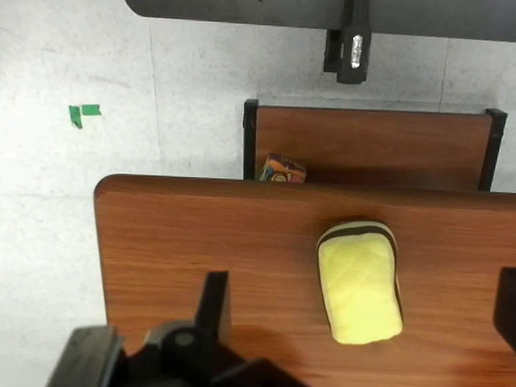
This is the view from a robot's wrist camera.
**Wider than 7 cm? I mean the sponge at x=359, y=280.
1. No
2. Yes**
1

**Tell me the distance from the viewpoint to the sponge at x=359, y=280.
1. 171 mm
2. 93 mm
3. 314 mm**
3

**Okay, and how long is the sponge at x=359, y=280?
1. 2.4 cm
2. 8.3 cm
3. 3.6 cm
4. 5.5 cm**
2

